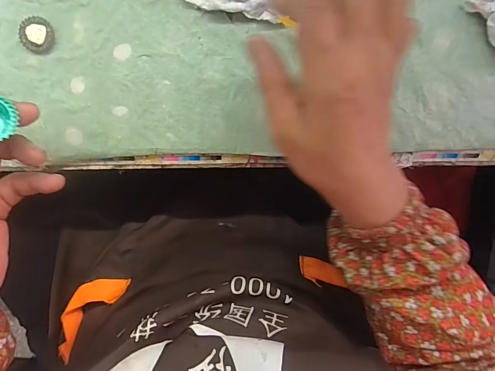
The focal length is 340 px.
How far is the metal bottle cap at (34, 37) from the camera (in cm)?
29.4
